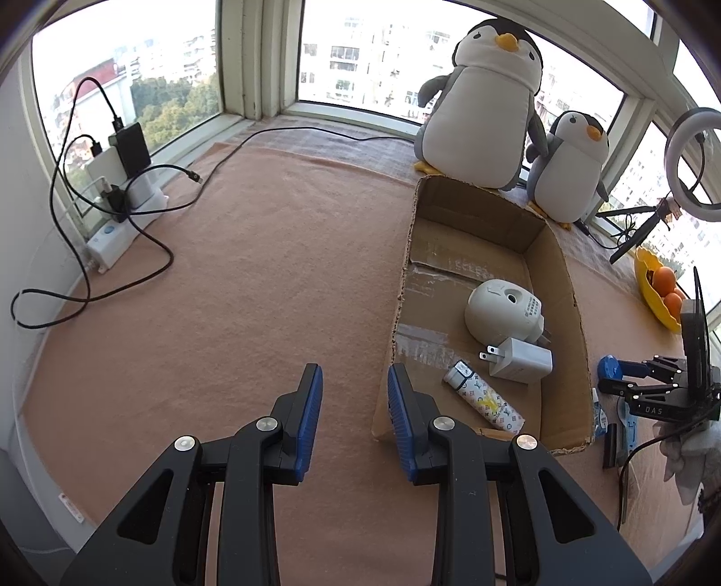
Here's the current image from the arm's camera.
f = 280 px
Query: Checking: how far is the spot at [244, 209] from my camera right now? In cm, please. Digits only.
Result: 29.5
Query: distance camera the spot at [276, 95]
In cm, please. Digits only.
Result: 43.4
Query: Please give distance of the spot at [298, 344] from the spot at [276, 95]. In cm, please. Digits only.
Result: 51.3
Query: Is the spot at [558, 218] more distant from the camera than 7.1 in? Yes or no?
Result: Yes
